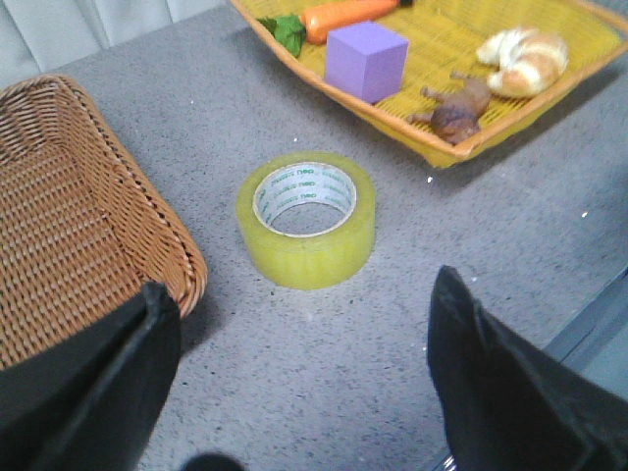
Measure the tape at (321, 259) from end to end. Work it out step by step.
Real size: about 11.8 cm
Edge pixels: (305, 151), (305, 288)
Size in pixels = 288 - 151 = 137 px
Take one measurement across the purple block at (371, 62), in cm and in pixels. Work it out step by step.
Real size: about 7.9 cm
Edge pixels: (327, 53), (402, 69)
Size in pixels = sqrt((402 - 327)^2 + (69 - 53)^2) = 77 px
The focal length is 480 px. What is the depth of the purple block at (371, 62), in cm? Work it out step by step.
Distance = focal length * real size / size in pixels = 480 * 7.9 / 77 = 49.2 cm
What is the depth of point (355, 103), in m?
0.43
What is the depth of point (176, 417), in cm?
31.9
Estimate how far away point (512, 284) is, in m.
0.36
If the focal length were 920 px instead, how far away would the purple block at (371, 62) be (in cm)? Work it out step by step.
Distance = focal length * real size / size in pixels = 920 * 7.9 / 77 = 94.4 cm
